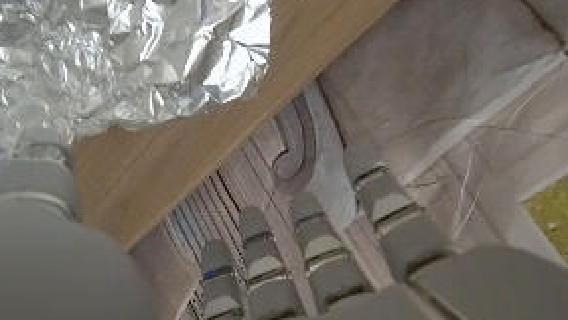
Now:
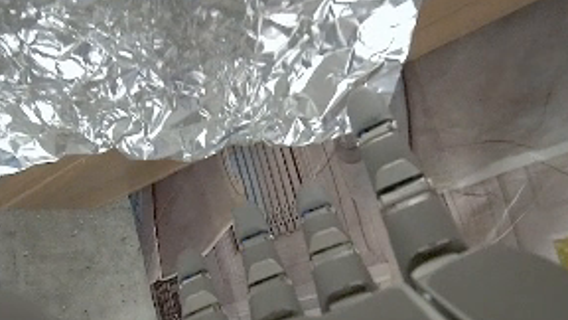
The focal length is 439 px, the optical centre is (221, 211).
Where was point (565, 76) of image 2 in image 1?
[474, 36]
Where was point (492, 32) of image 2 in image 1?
[392, 22]
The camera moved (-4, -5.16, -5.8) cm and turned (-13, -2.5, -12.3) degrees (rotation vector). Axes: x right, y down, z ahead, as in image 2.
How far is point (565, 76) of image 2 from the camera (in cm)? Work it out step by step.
In image 1: (474, 36)
Lens distortion: small, but non-square pixels can throw off triangulation
Depth ≈ 36.9 cm
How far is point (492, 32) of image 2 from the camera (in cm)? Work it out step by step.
In image 1: (392, 22)
Lens distortion: small, but non-square pixels can throw off triangulation
Depth ≈ 40.8 cm
